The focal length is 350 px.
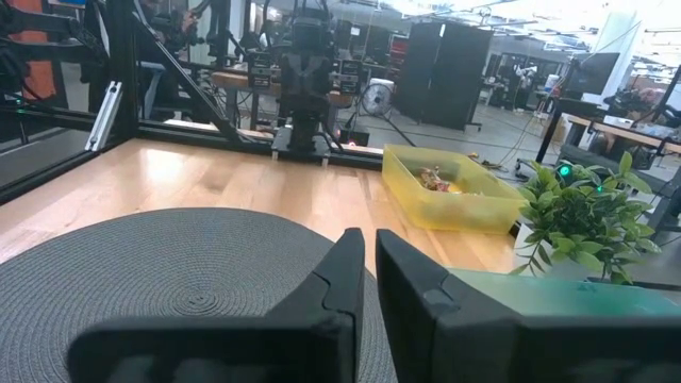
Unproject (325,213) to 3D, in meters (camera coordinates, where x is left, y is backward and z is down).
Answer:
(0.022, -0.531, 0.034)

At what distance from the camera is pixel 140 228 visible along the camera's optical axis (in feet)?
1.339

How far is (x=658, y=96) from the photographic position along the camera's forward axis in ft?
10.009

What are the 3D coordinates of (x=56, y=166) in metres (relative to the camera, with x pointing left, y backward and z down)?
(0.434, -0.525, -0.037)

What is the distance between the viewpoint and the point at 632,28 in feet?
11.603

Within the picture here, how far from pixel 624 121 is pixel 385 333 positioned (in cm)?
379.4

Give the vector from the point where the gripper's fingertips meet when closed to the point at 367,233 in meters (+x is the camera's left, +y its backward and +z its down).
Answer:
(-0.030, -0.386, 0.042)

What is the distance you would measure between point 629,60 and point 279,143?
13.750 feet

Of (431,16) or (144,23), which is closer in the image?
(144,23)

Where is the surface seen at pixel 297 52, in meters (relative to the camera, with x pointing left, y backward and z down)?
(0.068, -0.559, -0.224)

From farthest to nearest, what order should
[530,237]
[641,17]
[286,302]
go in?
[641,17] > [530,237] > [286,302]

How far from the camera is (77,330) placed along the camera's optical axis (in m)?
0.266

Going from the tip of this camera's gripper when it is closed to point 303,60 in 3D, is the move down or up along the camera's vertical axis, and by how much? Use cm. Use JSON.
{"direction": "up", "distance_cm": 22.9}

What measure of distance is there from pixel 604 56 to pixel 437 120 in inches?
78.84

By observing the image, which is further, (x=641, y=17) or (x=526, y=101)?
(x=526, y=101)

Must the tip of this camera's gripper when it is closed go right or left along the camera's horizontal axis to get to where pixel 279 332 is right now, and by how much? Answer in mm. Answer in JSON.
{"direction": "left", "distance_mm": 17}

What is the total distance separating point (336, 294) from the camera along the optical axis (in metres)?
0.064

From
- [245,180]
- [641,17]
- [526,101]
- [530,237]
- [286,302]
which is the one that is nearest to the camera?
[286,302]

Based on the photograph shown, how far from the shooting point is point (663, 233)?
8.883 feet

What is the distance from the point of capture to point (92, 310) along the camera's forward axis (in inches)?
11.22

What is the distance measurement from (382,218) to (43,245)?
0.421 m

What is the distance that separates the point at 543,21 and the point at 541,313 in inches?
199.00

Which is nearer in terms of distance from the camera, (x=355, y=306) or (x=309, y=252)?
(x=355, y=306)

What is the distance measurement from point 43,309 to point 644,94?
4303 millimetres

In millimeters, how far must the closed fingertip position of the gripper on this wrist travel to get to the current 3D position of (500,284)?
270

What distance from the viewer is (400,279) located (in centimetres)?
7.9

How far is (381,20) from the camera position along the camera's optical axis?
15.647 feet
